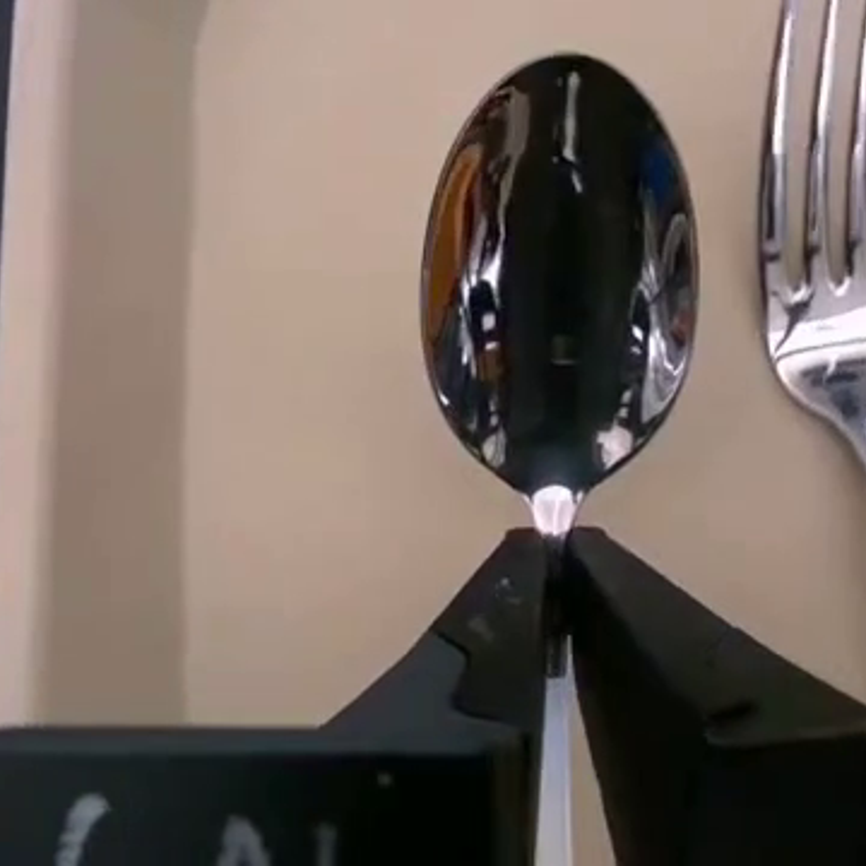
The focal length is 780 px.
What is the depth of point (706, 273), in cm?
15.7
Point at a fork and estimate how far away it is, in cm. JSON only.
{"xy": [843, 313], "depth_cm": 15.4}
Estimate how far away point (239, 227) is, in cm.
15.9
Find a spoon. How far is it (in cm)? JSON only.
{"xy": [559, 244], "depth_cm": 10.1}
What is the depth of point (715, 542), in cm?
14.9
